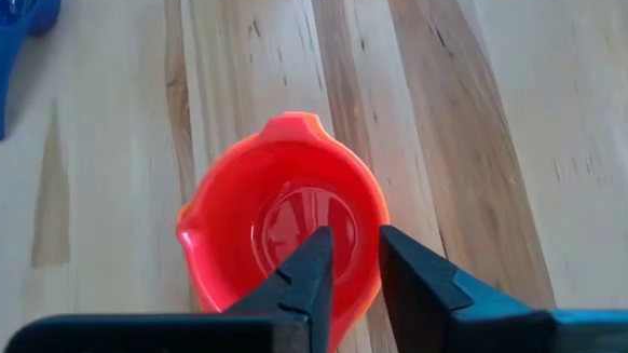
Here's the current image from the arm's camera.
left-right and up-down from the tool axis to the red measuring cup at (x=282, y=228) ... 34 millimetres left, 28 millimetres down
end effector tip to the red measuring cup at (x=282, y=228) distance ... 74 millimetres
